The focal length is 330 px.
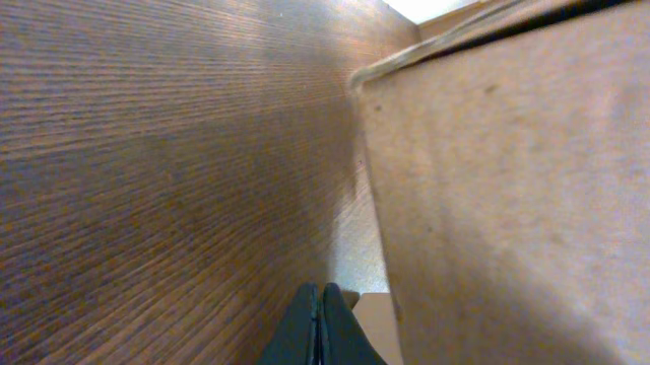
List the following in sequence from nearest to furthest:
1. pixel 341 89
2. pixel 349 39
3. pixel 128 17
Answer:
1. pixel 128 17
2. pixel 341 89
3. pixel 349 39

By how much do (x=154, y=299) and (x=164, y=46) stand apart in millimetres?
109

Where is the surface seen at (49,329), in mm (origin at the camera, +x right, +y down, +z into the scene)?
(-80, 43, 95)

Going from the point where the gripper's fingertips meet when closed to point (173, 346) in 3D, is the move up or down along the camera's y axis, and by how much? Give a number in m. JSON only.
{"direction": "down", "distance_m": 0.029}

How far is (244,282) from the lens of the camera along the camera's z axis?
0.537 feet

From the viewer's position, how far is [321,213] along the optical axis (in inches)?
9.43

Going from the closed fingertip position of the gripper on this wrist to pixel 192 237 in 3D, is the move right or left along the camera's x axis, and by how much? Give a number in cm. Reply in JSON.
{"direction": "left", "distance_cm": 5.7}

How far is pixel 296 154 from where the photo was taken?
8.87 inches

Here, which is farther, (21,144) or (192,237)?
(192,237)

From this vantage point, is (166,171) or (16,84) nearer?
(16,84)

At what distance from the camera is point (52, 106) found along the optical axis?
0.106 m

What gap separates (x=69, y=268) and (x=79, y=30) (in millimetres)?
83

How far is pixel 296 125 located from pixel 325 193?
56mm

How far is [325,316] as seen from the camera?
0.237ft

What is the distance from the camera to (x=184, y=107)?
5.94 inches

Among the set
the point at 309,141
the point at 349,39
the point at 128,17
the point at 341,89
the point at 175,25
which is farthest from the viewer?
the point at 349,39

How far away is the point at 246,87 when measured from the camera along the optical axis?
0.191 m

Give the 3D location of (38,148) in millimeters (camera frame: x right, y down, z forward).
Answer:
(-89, -11, 101)

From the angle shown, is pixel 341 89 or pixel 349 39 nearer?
pixel 341 89

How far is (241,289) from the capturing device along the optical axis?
16.2 cm

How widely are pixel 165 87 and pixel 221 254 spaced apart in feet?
0.261

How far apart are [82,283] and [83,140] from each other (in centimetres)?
4.8

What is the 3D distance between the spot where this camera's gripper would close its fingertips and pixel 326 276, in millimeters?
139

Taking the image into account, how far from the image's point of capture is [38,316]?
9.4 cm

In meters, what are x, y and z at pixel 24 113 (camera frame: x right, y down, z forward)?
(-0.091, -0.021, 0.099)

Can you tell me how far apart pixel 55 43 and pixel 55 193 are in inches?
2.02

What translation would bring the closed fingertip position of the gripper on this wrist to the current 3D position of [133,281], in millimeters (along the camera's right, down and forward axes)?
(-68, 2, 23)
